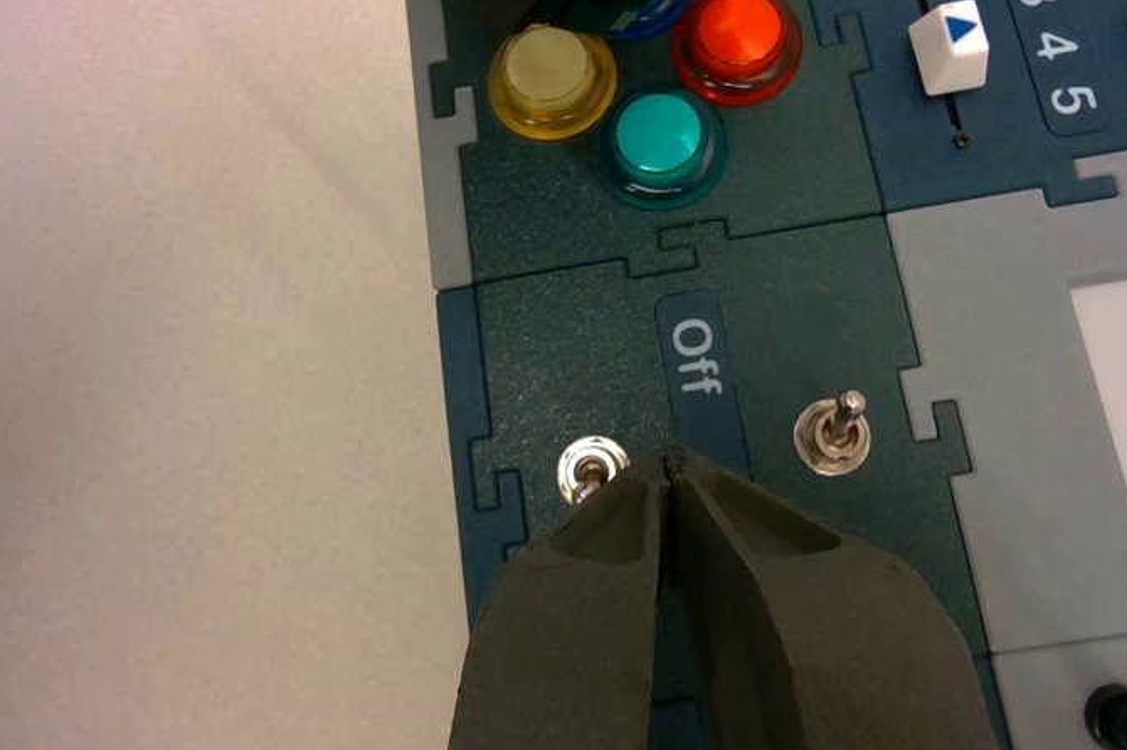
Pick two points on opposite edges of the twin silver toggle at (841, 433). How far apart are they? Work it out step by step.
Real size ≈ 1.6 cm
Endpoints: (795, 441), (869, 429)
Size in pixels = √((869 - 795)² + (441 - 429)²) = 75 px
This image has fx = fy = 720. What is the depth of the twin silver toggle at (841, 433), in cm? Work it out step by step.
Distance from the camera = focal length · real size / size in pixels = 720 · 1.6 / 75 = 15.4 cm
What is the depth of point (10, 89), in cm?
30.8
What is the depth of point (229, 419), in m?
0.267
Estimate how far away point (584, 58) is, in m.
0.176
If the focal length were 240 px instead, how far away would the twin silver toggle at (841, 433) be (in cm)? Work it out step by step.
Distance from the camera = focal length · real size / size in pixels = 240 · 1.6 / 75 = 5.1 cm
